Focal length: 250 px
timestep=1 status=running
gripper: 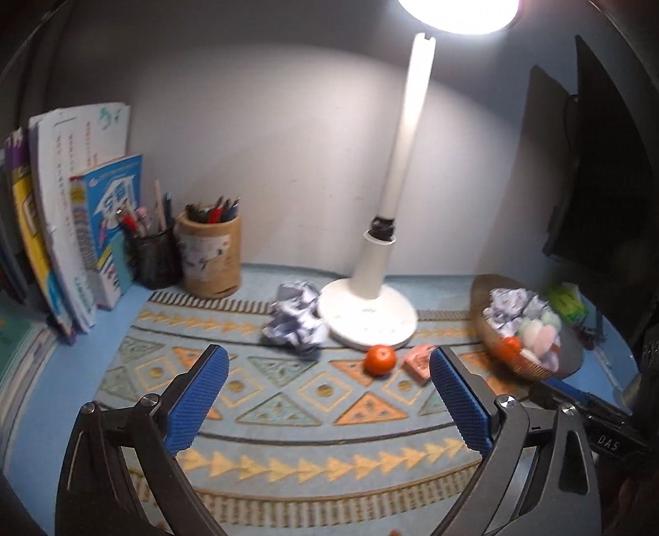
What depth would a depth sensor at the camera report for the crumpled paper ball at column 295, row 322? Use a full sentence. Relative to the camera, the crumpled paper ball at column 295, row 322 sits at a depth of 0.298 meters.
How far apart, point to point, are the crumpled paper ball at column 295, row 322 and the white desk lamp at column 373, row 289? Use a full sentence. The white desk lamp at column 373, row 289 lies at a distance from the crumpled paper ball at column 295, row 322 of about 0.154 meters.
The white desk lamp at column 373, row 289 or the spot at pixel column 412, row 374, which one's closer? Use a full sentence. Of the spot at pixel column 412, row 374 and the white desk lamp at column 373, row 289, nearest the camera position is the spot at pixel column 412, row 374.
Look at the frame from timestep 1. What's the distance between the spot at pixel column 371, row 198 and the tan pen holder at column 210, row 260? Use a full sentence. Measured point to point, the spot at pixel column 371, row 198 and the tan pen holder at column 210, row 260 are 0.269 meters apart.
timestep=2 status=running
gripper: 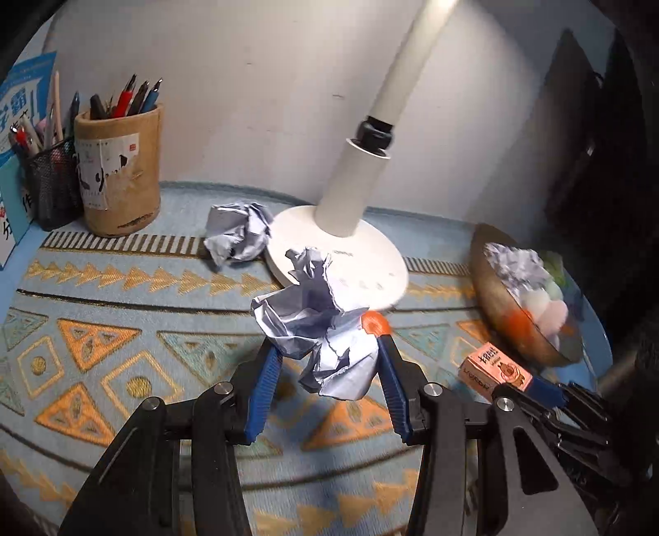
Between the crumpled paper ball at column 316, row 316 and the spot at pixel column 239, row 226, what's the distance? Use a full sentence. The distance separating the crumpled paper ball at column 316, row 316 and the spot at pixel column 239, row 226 is roughly 0.137 meters.
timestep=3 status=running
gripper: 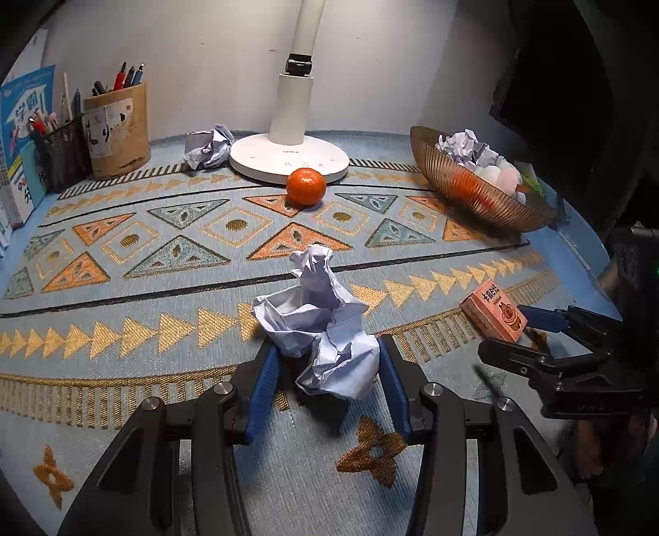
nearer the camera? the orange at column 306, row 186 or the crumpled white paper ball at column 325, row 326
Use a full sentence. Looking at the orange at column 306, row 186 and the crumpled white paper ball at column 325, row 326, the camera sits closer to the crumpled white paper ball.
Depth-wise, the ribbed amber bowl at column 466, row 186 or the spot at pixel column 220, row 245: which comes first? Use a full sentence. Weighing the ribbed amber bowl at column 466, row 186 against the spot at pixel column 220, row 245 for camera distance, the nearer is the spot at pixel column 220, row 245.
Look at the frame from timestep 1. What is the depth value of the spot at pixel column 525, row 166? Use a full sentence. The camera is separated from the spot at pixel column 525, row 166 by 0.373 meters.
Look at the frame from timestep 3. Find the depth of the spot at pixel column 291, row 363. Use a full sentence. Looking through the camera, the spot at pixel column 291, row 363 is about 0.135 meters away.
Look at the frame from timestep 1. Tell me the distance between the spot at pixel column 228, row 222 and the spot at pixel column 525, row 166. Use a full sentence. Between the spot at pixel column 228, row 222 and the spot at pixel column 525, row 166, the distance is 0.580 meters.
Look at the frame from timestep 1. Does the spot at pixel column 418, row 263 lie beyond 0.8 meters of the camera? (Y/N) N
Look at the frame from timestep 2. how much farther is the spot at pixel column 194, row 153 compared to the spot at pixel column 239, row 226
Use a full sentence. The extra depth of the spot at pixel column 194, row 153 over the spot at pixel column 239, row 226 is 0.033 meters.
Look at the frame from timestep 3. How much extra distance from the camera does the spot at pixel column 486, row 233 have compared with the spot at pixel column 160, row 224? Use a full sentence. The distance from the camera to the spot at pixel column 486, row 233 exceeds that to the spot at pixel column 160, row 224 by 0.111 meters.
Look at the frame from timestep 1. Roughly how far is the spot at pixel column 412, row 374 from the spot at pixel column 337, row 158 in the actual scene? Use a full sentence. A string stretched from the spot at pixel column 412, row 374 to the spot at pixel column 337, row 158 would measure 0.329 meters.
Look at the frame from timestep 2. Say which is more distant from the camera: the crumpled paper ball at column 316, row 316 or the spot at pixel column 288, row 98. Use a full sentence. Depth comparison of the crumpled paper ball at column 316, row 316 and the spot at pixel column 288, row 98: the farther is the spot at pixel column 288, row 98.
